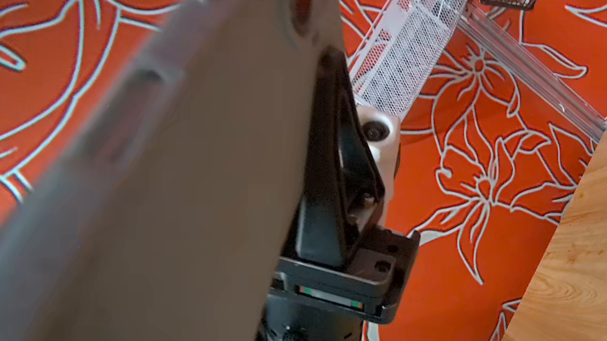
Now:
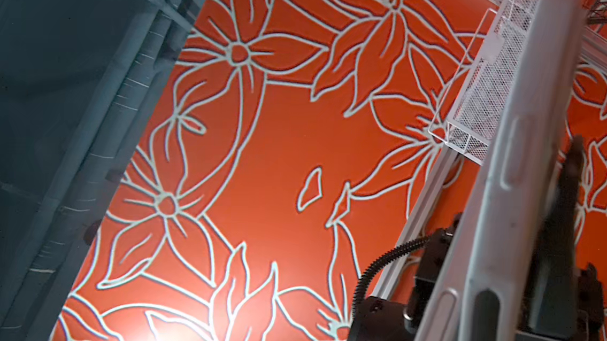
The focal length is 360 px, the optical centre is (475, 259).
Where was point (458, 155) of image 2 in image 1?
hidden
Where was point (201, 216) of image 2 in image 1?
[11, 174]
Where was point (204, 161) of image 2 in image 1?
[19, 105]
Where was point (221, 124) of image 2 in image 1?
[49, 62]
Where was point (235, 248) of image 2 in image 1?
hidden
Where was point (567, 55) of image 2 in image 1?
moved
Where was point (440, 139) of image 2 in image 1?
hidden
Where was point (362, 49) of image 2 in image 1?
hidden
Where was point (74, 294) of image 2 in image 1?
out of view
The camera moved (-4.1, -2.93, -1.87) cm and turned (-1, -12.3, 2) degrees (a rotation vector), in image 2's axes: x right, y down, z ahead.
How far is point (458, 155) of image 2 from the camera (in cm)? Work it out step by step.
In image 1: hidden, so can't triangulate
Depth by eye: about 69.8 cm
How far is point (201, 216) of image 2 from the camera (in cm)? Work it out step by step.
In image 1: (11, 174)
Lens distortion: small
Corrected for the turn = (11, 174) rotated by (1, 12.3, -2) degrees = (171, 197)
Parallax in x = 171 - 201 = -30 px
Pixels from centre = 171 - 475 = -304 px
Depth = (focal length * move right - pixels from centre * move ahead) / parallax = (360 * (-4.1) - (-304) * (-1.87)) / (-30) = (-1476 - 568.48) / (-30) = -2044.48 / (-30) = 68.1 cm
